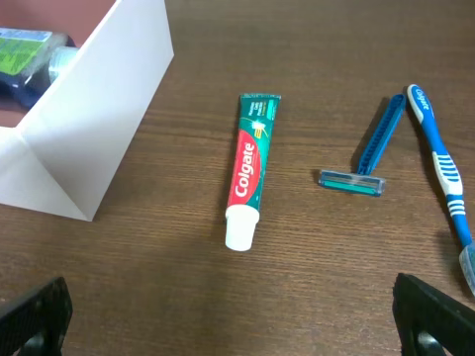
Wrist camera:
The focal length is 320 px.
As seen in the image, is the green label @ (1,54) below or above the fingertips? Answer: above
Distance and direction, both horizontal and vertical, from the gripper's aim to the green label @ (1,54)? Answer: 17.6 centimeters to the left; 5.5 centimeters up
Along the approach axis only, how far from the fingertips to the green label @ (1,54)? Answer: about 19.5 centimeters
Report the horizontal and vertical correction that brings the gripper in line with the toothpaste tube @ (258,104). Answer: 2.7 centimeters to the right; 1.7 centimeters up
